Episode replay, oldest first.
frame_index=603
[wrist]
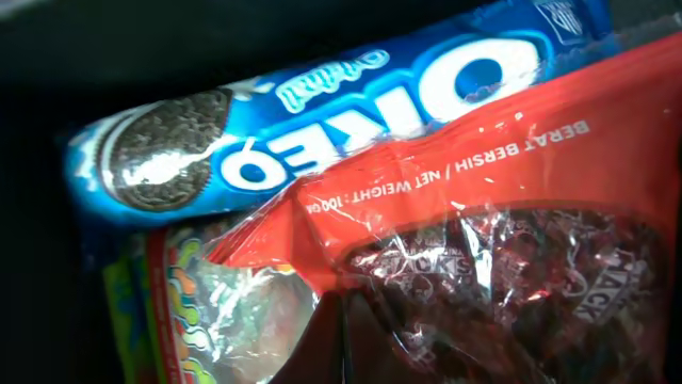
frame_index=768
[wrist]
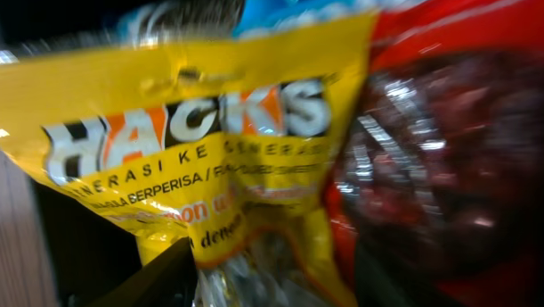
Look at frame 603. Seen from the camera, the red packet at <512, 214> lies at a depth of 7.8 cm.
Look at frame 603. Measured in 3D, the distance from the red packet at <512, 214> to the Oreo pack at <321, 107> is 5.3 cm.
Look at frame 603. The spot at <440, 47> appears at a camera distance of 8.7 cm.
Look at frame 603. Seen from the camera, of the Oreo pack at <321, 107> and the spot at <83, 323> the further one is the spot at <83, 323>.
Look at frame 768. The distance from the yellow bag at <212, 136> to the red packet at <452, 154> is 7.9 cm.
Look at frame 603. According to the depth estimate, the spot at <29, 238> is 10.2 cm from the camera.
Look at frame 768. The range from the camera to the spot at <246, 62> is 8.6 cm.
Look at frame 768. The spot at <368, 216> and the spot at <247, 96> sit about 5.9 cm from each other.
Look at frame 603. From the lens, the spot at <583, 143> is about 7.5 cm away.
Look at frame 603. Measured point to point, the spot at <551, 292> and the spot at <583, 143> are 3.5 cm apart.
